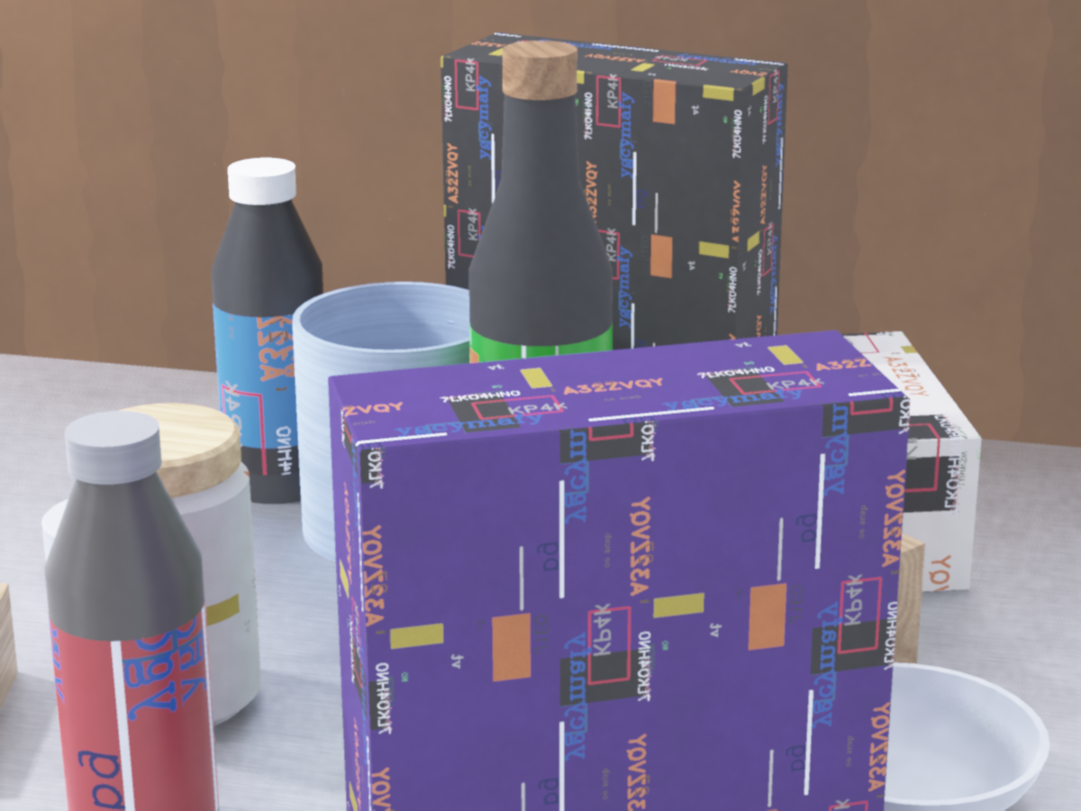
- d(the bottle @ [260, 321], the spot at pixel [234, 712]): 22.0 cm
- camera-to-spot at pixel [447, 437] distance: 60.4 cm
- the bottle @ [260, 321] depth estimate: 99.1 cm
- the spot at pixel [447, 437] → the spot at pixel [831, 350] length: 13.3 cm
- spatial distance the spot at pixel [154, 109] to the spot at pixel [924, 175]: 49.0 cm
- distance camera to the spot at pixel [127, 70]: 139.8 cm
